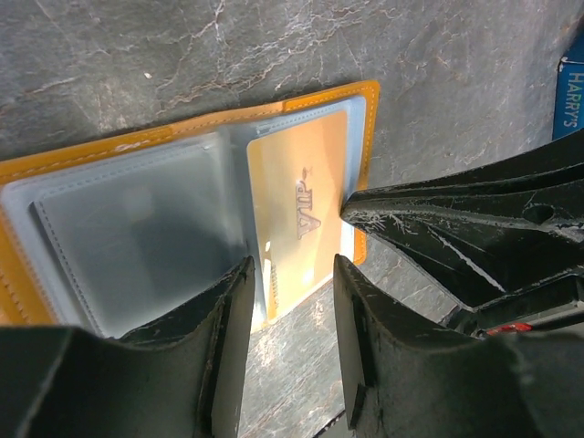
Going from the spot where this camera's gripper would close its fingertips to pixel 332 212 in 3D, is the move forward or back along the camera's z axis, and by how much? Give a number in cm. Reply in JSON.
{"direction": "forward", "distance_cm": 2.8}

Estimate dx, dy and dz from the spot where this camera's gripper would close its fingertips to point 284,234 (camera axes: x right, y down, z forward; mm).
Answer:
(-4, -13, 10)

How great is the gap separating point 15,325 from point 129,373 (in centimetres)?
8.6

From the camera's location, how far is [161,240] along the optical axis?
127mm

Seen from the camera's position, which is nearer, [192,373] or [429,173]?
[192,373]

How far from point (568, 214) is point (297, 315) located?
132mm

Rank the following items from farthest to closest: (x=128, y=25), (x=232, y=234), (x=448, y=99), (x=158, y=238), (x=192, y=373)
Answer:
1. (x=448, y=99)
2. (x=232, y=234)
3. (x=158, y=238)
4. (x=128, y=25)
5. (x=192, y=373)

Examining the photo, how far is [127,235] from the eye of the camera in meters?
0.118

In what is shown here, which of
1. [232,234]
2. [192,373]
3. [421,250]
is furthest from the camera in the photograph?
[421,250]

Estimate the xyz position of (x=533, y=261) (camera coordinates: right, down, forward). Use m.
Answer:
(0.098, 0.017, 0.147)

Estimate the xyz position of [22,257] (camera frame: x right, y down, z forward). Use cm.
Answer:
(-7.7, 1.1, 9.9)

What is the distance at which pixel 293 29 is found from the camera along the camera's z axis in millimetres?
134

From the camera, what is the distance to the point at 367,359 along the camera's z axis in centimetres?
7.7

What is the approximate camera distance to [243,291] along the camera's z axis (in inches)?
4.55

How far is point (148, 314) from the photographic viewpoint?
0.436ft

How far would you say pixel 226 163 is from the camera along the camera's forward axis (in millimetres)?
134

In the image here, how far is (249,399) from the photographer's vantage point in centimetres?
19.4

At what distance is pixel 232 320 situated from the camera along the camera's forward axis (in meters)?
0.095

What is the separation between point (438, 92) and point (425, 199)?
0.335 feet

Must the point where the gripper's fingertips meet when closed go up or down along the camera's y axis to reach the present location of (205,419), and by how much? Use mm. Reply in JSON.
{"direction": "down", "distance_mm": 20}

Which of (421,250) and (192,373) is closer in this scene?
(192,373)

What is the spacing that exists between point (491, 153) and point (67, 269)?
327 millimetres

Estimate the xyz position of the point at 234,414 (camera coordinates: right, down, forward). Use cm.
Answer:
(-1.8, 5.5, 10.1)

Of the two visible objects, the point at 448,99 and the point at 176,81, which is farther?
the point at 448,99

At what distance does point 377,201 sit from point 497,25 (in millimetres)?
180

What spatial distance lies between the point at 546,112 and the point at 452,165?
208 millimetres

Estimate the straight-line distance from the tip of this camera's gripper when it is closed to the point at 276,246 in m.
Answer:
0.014
